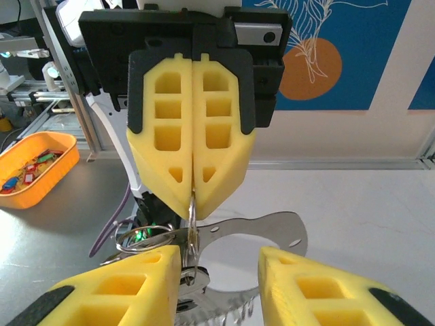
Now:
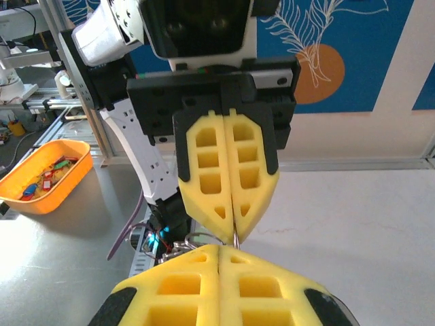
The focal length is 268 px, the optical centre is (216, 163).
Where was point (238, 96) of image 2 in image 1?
moved
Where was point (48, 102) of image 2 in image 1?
[35, 94]
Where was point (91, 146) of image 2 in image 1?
[78, 140]
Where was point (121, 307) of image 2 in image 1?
on the gripper
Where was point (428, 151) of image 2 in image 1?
[423, 152]
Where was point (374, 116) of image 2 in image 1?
[369, 115]
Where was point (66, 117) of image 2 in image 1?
[53, 109]
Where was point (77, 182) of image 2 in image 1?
[62, 176]
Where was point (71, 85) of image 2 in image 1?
[59, 77]
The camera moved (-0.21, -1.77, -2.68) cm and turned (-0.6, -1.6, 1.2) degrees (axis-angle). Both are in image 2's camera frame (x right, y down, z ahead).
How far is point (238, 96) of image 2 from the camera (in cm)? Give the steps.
Match in image 1: it moved, so can't triangulate
Depth by eye ≈ 14.6 cm
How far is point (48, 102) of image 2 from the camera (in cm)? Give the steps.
Match in image 1: (35, 94)
Lens distortion: small
Corrected for the turn = (35, 94) rotated by (0.6, 1.6, -1.2) degrees = (44, 96)
Shift in y = 96 - 102 = -6 px, too small to triangulate
Depth by eye ≈ 112.9 cm
